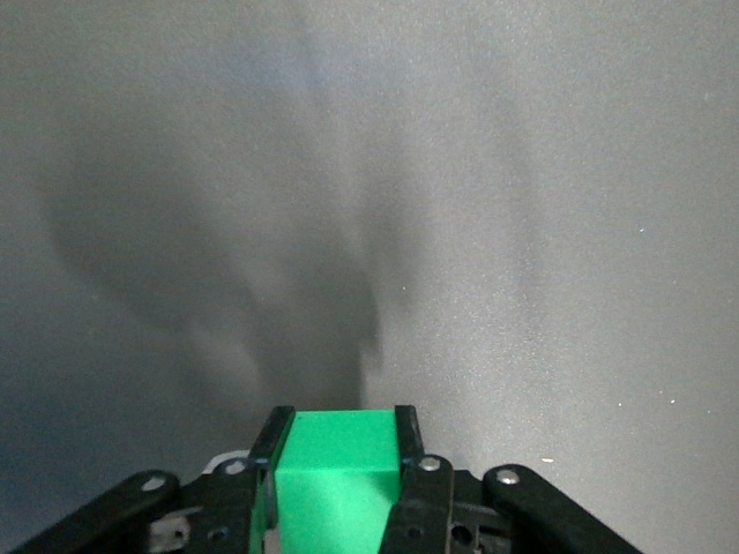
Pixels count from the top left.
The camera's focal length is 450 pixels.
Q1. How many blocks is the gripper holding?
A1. The gripper is holding one block.

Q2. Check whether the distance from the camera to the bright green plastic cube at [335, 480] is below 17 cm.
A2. Yes

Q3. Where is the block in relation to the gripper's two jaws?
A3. The block is between the gripper's two jaws.

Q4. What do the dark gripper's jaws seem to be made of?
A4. They seem to be made of black plastic or painted metal, held together with metal screws.

